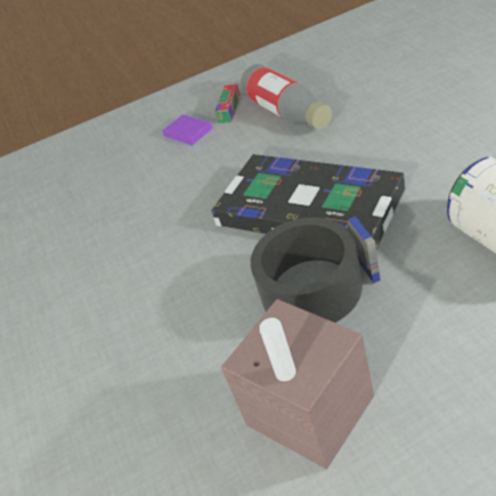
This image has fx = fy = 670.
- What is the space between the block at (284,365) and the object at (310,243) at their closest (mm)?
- around 31 mm
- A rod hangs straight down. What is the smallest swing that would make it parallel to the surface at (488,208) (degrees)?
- around 41 degrees
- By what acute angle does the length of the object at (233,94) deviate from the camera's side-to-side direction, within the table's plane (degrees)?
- around 80 degrees
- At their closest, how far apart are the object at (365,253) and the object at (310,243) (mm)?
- around 5 mm
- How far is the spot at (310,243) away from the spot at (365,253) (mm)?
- around 62 mm
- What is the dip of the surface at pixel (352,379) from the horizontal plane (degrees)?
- around 90 degrees
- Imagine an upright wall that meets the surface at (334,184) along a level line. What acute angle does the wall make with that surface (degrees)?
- around 90 degrees
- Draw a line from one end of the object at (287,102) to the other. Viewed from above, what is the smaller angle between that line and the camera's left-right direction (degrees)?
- around 55 degrees
